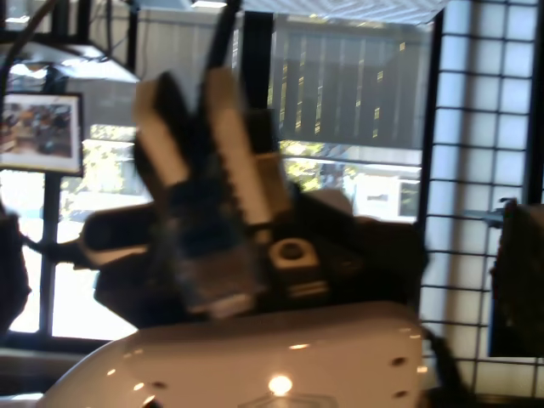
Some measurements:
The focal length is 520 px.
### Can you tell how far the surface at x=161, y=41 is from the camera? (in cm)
It's 251.1 cm away.

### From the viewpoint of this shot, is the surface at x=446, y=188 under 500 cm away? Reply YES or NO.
YES

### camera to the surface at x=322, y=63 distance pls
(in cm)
It's about 273.1 cm away.

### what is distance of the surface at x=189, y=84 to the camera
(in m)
Estimated at 2.534 m.

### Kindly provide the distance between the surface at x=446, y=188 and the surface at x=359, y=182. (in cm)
They're about 50.1 cm apart.

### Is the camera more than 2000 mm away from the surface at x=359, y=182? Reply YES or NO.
YES

